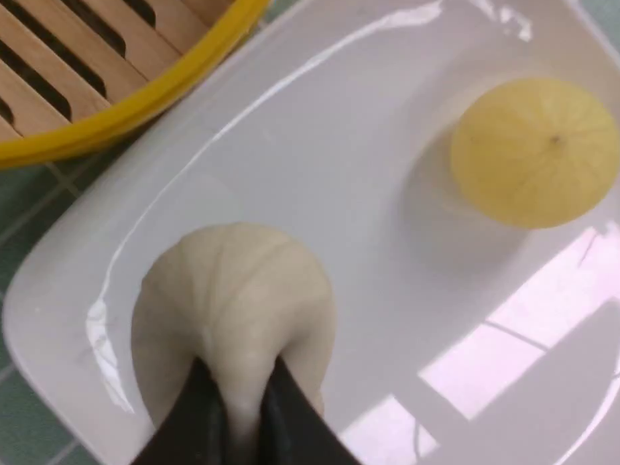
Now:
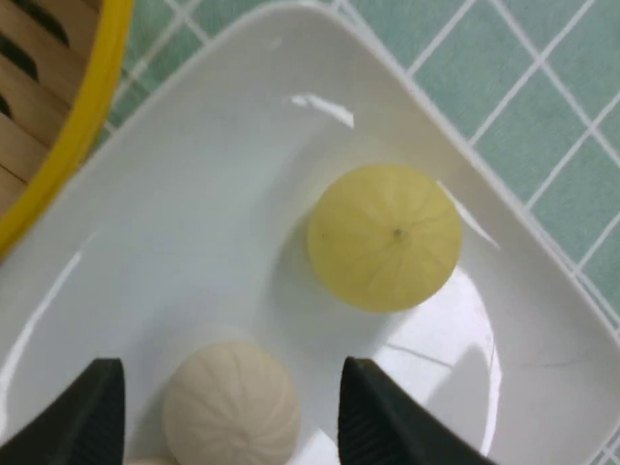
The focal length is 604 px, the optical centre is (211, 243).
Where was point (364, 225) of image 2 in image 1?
[521, 128]
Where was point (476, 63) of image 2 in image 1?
out of view
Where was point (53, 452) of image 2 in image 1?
on the gripper
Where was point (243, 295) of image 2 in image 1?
[370, 198]
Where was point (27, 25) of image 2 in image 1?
out of view
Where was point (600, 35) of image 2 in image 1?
out of view
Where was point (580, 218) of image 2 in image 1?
out of view
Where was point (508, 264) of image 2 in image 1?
out of view
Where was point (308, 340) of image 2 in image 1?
[430, 255]
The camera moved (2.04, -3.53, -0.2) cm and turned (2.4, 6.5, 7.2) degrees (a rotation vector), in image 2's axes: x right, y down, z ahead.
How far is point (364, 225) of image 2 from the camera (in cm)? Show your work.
Match in image 1: (521, 128)
Lens distortion: small
With the camera's turn undone = (521, 128) rotated by (-2.4, -6.5, -7.2) degrees = (423, 127)
Parallax in y = 127 − 225 = -98 px
Pixels from centre = 127 − 243 = -116 px
Depth = (focal length × move down − pixels from centre × move ahead) / parallax = (604 × (-3.53) − (-116) × (-0.2)) / (-98) = (-2132.12 − 23.2) / (-98) = -2155.32 / (-98) = 22.0 cm
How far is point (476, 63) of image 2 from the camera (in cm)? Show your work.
Match in image 1: out of view, so can't triangulate
Depth ≈ 26.6 cm
